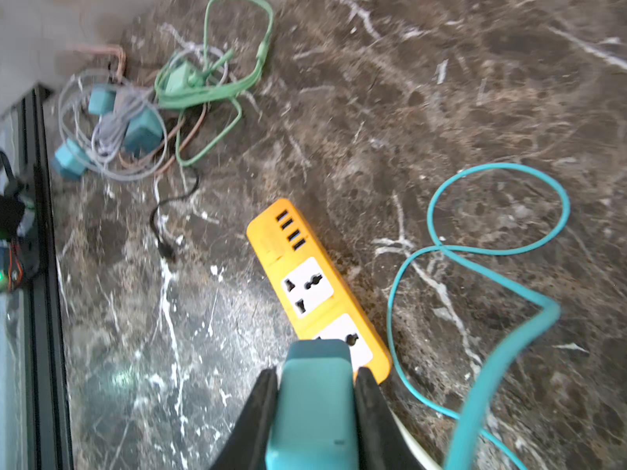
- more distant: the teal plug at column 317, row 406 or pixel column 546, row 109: pixel column 546, row 109
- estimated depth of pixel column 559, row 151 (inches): 8
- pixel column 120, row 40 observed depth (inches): 19
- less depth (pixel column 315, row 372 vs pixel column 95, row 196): pixel column 315, row 372
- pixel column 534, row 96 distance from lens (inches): 9
